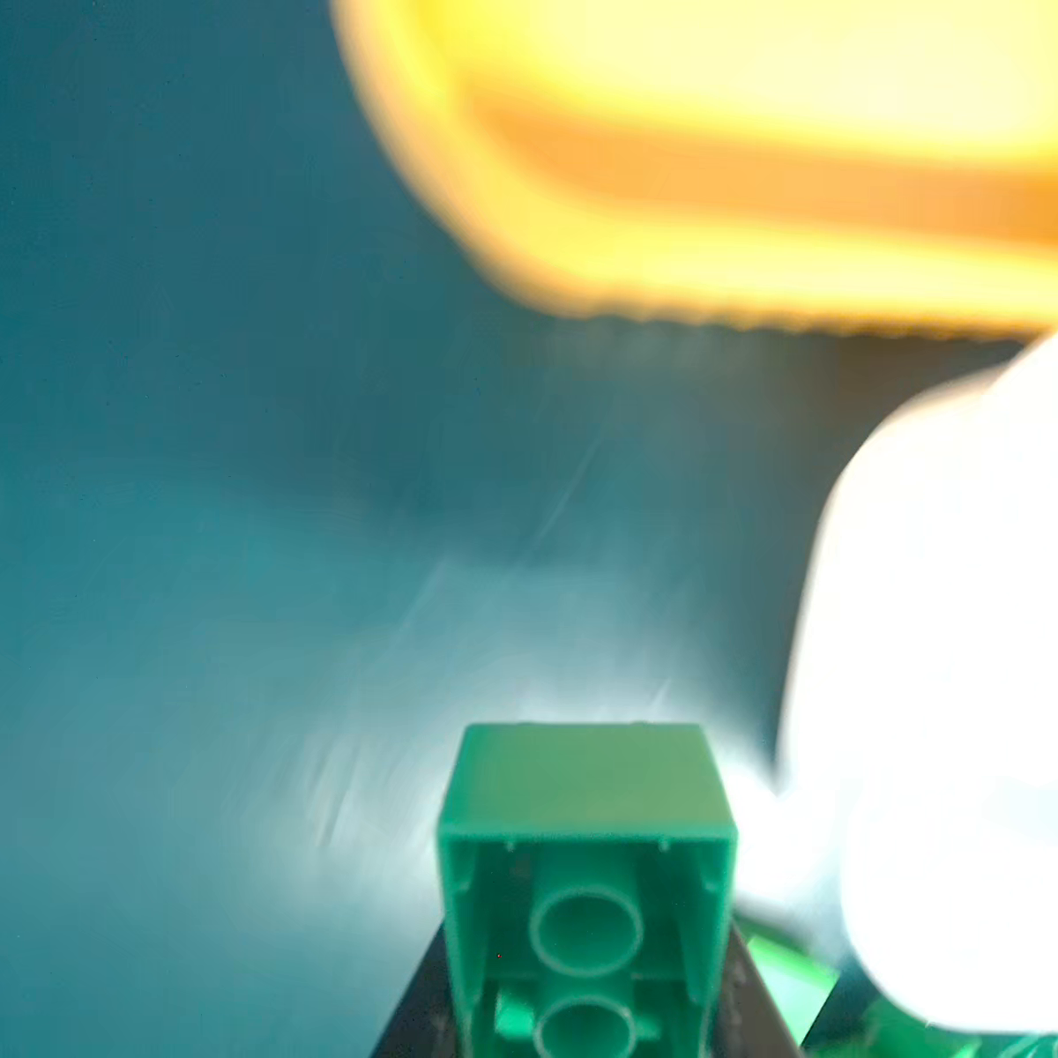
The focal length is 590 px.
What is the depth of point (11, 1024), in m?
0.19
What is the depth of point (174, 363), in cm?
16.2
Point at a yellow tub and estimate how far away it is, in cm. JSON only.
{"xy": [800, 163], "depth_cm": 17.0}
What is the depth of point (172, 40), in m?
0.15
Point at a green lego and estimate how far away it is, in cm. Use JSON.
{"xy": [607, 986], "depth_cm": 6.9}
